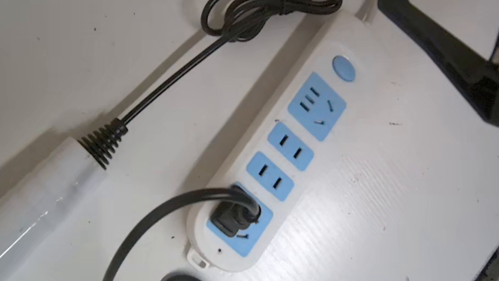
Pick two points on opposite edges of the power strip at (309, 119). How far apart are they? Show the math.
Real size ≈ 19.0 cm
Edges: (206, 267), (371, 31)
Apparent size = √((371 - 206)² + (267 - 31)²) = 288 px
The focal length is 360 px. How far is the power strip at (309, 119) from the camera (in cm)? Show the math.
Depth = focal length × real size / apparent size = 360 × 19.0 / 288 = 23.8 cm
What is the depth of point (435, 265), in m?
0.30
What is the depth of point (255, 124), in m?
0.25
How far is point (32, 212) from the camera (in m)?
0.20
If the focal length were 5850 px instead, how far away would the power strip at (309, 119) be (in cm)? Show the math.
Depth = focal length × real size / apparent size = 5850 × 19.0 / 288 = 385.9 cm
